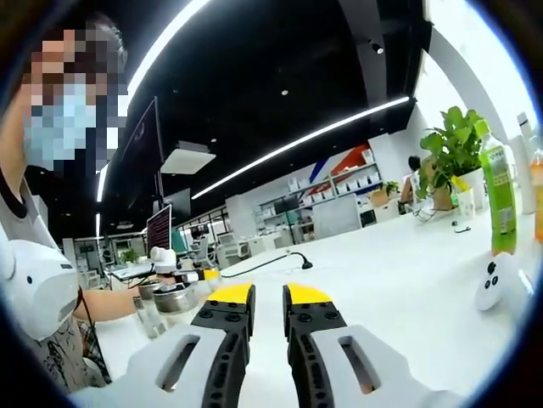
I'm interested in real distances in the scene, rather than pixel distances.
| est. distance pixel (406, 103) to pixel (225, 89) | 13.9 ft |
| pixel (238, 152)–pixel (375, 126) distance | 12.7 ft |
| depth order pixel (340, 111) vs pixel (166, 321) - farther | Pixel (340, 111) |
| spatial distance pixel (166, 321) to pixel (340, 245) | 2.4 ft |
